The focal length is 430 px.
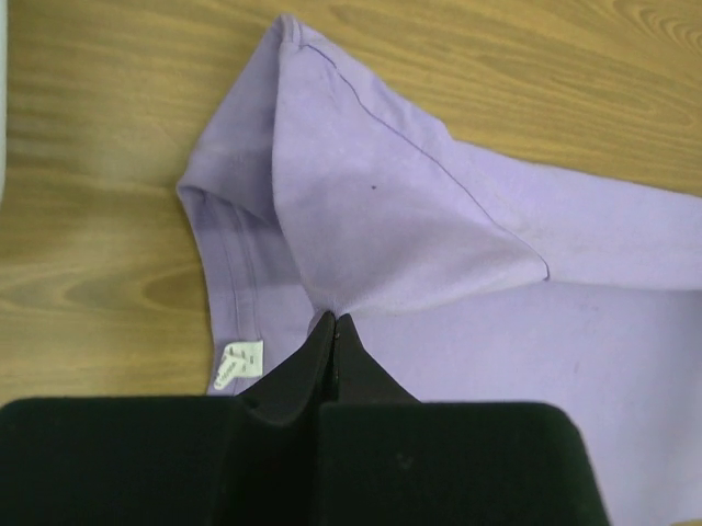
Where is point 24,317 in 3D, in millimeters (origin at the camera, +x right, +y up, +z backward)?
(-161, -23, -207)

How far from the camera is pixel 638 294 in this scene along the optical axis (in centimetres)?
42.5

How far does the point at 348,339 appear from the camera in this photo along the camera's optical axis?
115 mm

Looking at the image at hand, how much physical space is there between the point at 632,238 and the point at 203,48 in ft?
1.271

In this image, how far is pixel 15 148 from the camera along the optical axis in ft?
0.648

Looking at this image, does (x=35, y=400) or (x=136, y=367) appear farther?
(x=136, y=367)

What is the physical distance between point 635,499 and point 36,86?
0.636 metres

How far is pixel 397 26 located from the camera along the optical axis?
274 mm

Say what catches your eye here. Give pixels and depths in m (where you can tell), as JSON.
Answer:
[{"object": "pinched cloth", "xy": [373, 219]}, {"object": "white label", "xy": [242, 363], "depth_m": 0.251}]

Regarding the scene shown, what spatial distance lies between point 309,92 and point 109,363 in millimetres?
184

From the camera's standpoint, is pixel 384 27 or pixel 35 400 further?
pixel 384 27

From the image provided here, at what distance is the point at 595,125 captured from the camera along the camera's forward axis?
14.42 inches

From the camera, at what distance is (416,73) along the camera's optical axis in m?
0.284

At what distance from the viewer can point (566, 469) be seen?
1.21 inches

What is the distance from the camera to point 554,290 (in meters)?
0.369

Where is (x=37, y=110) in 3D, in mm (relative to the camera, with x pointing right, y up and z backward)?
(-148, 75, -199)

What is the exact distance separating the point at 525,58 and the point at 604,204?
148mm

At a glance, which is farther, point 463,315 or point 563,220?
point 563,220
